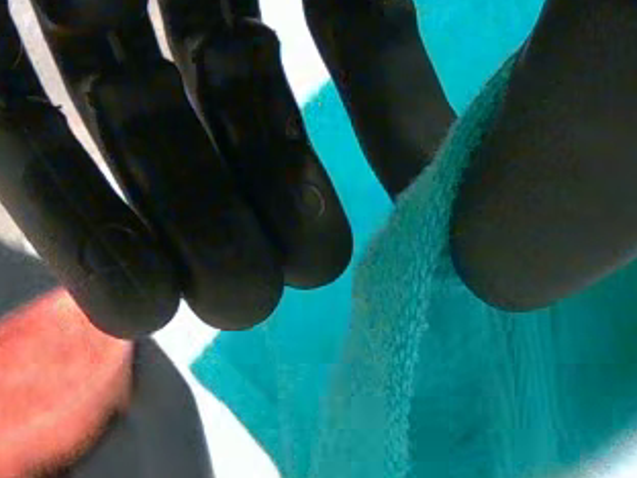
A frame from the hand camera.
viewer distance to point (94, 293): 11.9 cm
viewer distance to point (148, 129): 12.6 cm
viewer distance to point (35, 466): 32.9 cm
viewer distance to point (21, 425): 33.0 cm
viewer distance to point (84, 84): 12.9 cm
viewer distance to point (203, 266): 12.3 cm
